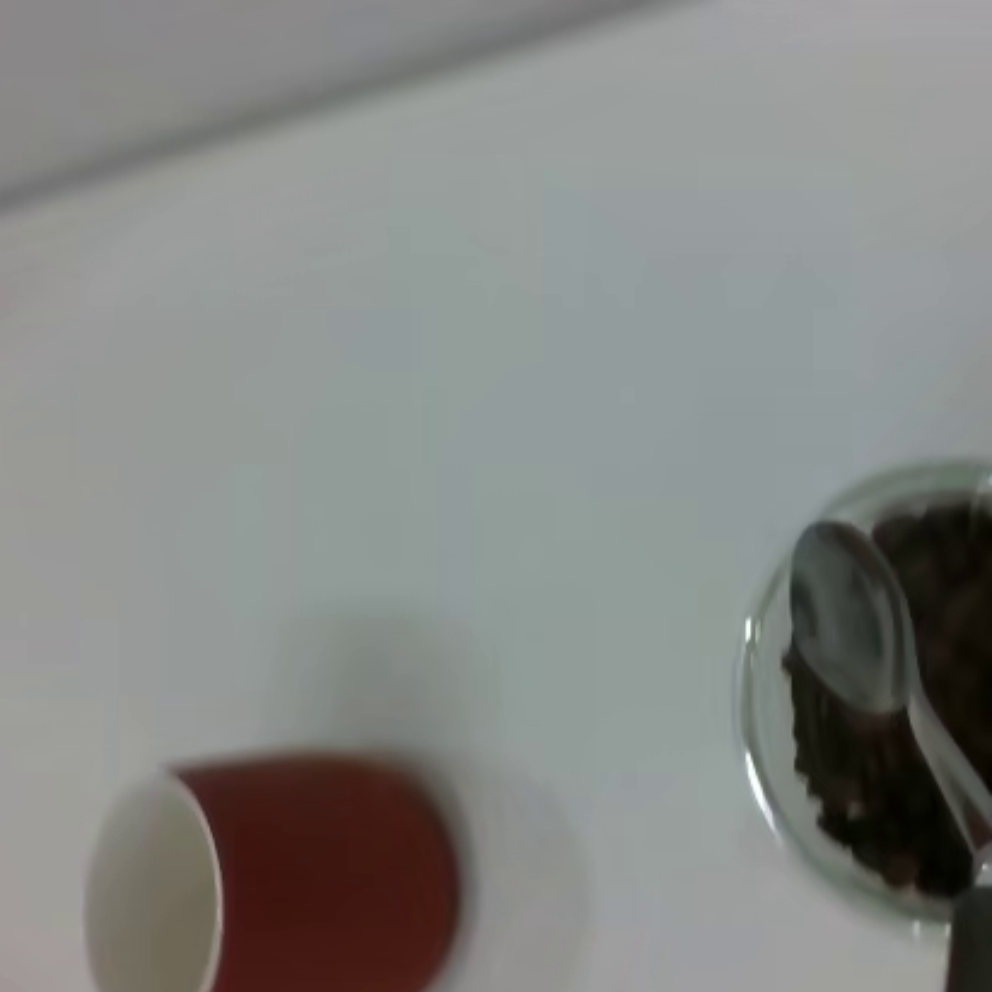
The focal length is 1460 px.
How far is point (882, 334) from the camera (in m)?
0.372
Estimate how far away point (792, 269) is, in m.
0.394
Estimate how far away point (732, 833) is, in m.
0.388
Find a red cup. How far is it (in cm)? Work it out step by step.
Pixel: (271, 899)
Edge pixels: (86, 917), (456, 884)
Size in pixels = √((456 - 86)² + (917 - 884)²) = 371 px
True size ≈ 11.1 cm
Depth = focal length × true size / size in pixels = 1460 × 11.1 / 371 = 43.7 cm
